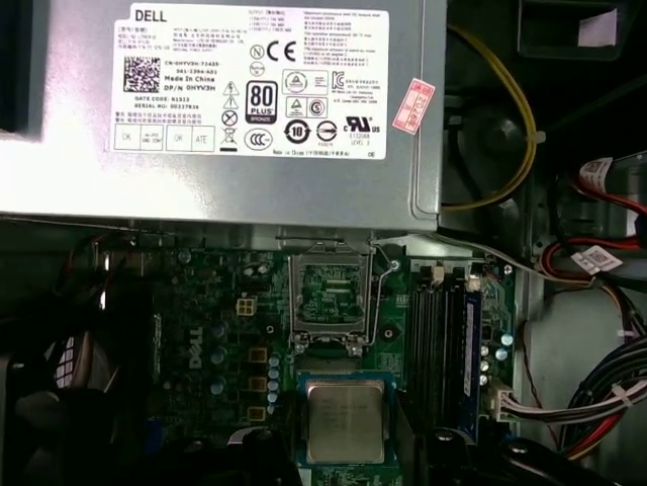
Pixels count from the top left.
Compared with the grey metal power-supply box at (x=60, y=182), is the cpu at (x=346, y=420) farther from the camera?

yep

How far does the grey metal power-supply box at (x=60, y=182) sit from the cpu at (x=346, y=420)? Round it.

5 inches

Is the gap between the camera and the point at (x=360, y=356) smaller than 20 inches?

yep

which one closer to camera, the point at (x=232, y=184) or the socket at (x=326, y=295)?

the point at (x=232, y=184)

